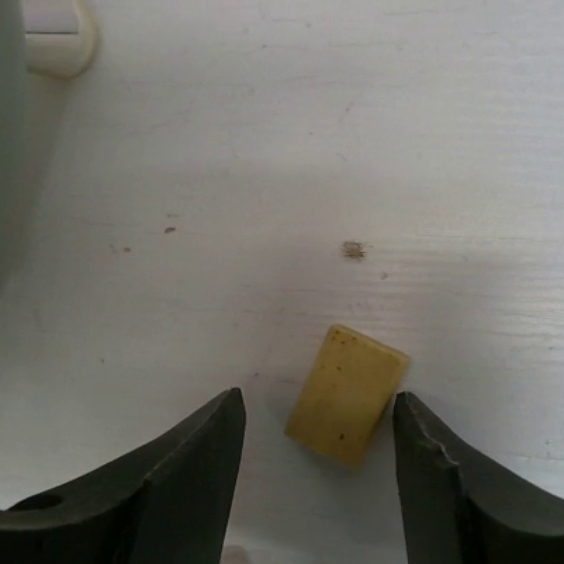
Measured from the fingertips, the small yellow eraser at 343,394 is 0.8 centimetres away.
